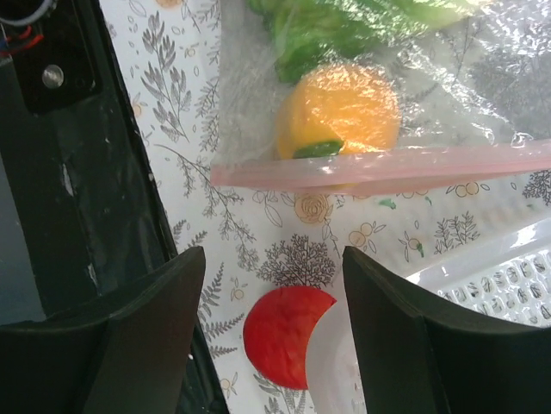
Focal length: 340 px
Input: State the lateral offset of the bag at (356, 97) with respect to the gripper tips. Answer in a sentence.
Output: It comes to 1.8in to the right.
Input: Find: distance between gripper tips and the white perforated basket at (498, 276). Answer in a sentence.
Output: It's 7.4in.
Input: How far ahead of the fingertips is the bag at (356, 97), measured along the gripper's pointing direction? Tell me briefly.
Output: Estimated 3.4in.
